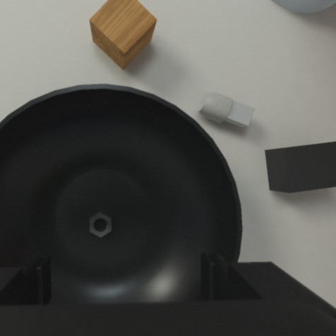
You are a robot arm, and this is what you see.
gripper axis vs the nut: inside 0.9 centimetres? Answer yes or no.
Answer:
No
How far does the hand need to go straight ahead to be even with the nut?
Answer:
6.6 centimetres
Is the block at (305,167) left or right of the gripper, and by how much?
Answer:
13.0 centimetres to the right
